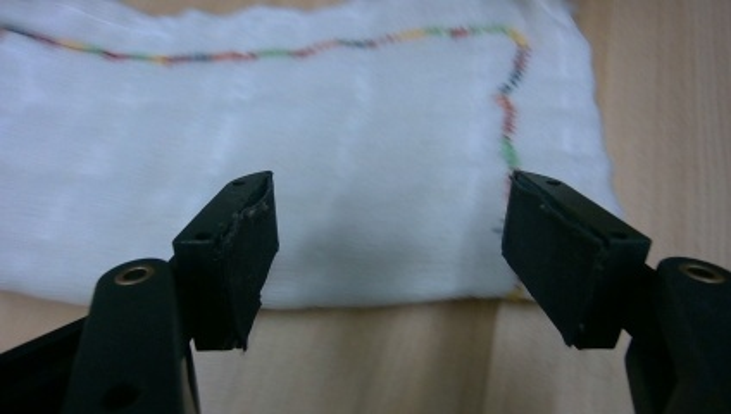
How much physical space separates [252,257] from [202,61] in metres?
0.128

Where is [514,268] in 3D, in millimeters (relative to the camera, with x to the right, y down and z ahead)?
(39, 16, 98)

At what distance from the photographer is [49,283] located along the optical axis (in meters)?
0.137

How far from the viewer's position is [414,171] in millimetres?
140

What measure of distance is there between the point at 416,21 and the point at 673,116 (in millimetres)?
110

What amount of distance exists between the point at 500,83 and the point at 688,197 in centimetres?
7.7

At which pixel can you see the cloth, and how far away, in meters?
(302,112), 0.155 meters

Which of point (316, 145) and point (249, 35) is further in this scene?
point (249, 35)

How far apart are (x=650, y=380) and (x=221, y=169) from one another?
0.468ft

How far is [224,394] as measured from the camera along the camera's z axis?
11.7cm

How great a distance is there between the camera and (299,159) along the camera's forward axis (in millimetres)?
146

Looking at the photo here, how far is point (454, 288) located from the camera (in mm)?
123

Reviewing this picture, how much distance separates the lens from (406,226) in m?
0.133

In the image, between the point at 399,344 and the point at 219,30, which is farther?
the point at 219,30

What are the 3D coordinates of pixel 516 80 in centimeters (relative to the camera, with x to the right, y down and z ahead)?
(6.2, -5.2, 15.2)

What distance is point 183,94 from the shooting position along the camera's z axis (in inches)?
6.50

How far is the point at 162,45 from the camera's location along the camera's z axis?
0.584ft

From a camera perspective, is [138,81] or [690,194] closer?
[690,194]
